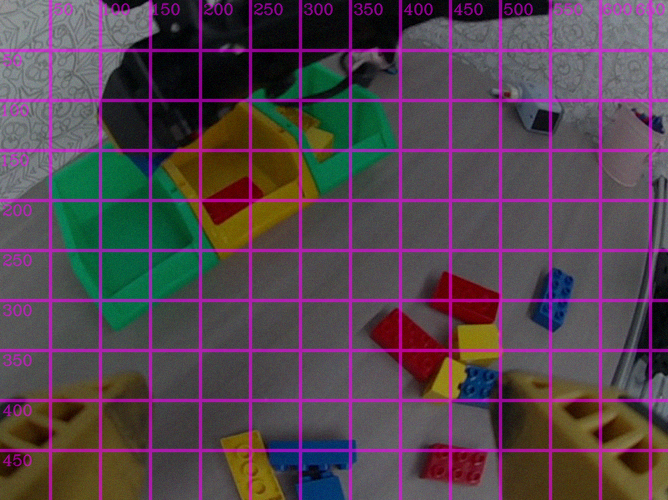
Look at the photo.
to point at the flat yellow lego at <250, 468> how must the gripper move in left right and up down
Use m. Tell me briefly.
0.051 m left and 0.207 m down in the tool frame.
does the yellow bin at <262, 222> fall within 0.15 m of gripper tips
No
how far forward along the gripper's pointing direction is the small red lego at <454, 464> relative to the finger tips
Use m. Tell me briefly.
It's 0.062 m.
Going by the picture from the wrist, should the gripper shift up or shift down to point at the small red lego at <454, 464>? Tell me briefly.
Down, in the image.
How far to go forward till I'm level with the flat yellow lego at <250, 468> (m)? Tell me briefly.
Still 0.071 m.
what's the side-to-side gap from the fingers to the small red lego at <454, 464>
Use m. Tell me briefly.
For the small red lego at <454, 464>: 0.109 m right.
